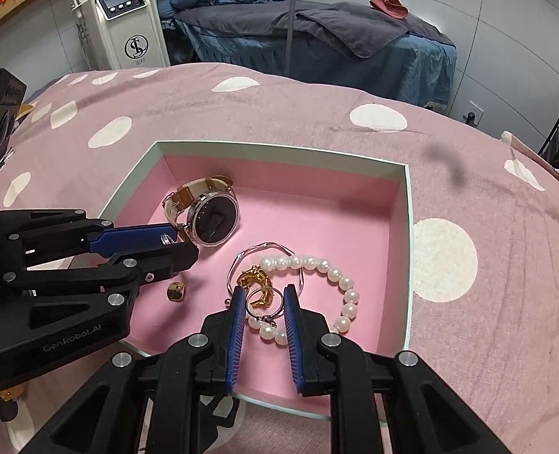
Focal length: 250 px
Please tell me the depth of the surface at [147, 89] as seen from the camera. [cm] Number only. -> 33.4
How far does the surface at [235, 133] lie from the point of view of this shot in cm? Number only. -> 25.0
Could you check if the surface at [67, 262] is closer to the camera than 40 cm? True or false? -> true
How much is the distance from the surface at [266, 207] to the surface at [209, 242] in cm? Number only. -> 5.3
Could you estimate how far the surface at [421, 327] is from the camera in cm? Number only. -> 13.2
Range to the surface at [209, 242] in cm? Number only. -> 17.1
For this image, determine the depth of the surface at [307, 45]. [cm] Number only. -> 60.2
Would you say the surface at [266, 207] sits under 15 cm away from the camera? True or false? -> false
